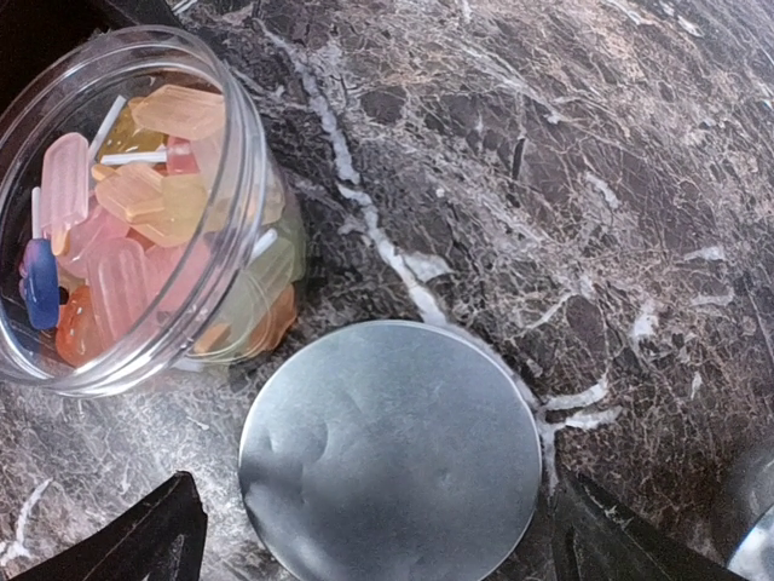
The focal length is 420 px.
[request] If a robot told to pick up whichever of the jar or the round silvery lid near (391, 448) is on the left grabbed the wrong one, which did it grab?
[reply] The round silvery lid.
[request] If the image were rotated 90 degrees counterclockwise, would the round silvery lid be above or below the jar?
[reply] Above.
